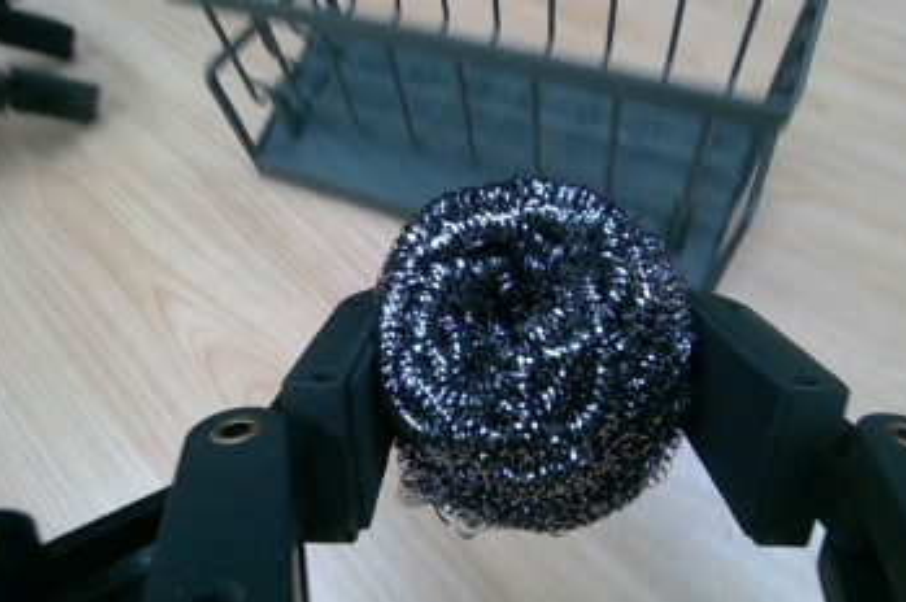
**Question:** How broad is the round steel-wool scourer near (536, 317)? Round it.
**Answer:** 2 inches

